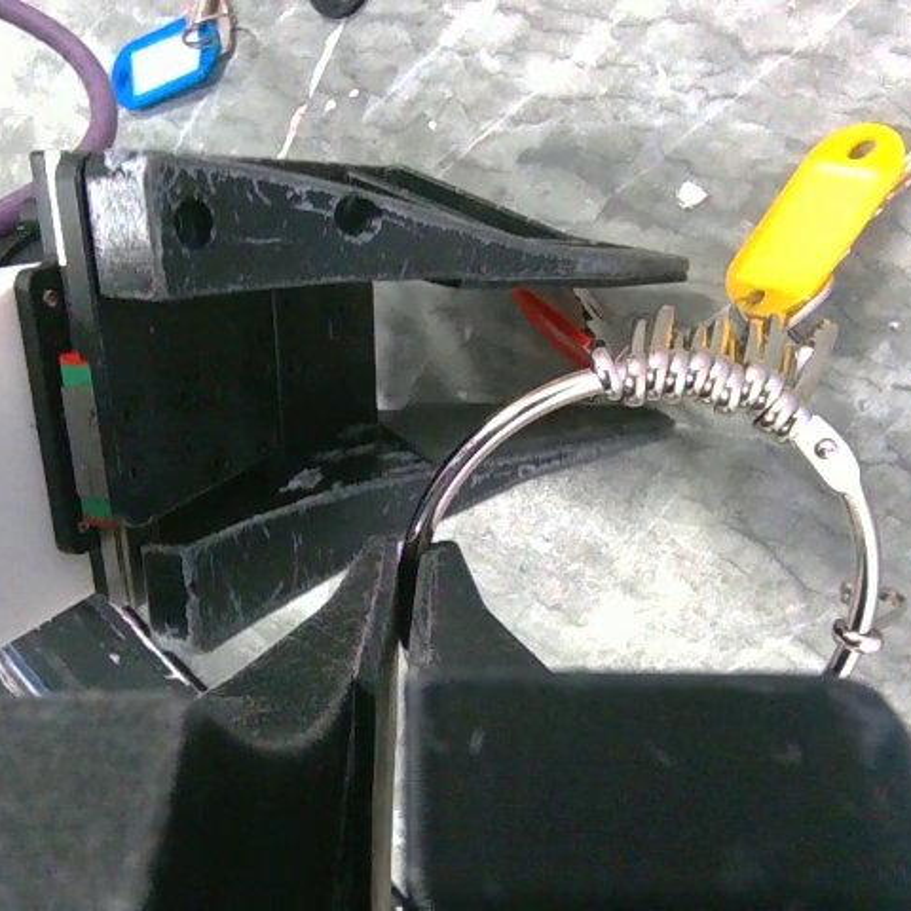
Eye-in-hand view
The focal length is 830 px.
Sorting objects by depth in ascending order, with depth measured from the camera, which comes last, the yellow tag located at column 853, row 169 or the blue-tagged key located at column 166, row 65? The blue-tagged key.
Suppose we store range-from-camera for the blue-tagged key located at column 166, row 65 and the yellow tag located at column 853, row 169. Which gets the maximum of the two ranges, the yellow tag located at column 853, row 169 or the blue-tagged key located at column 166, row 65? The blue-tagged key.
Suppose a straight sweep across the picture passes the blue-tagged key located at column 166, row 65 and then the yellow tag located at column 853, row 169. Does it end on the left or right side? Right.
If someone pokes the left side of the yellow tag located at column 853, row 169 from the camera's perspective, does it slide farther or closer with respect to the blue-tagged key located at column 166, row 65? Farther.
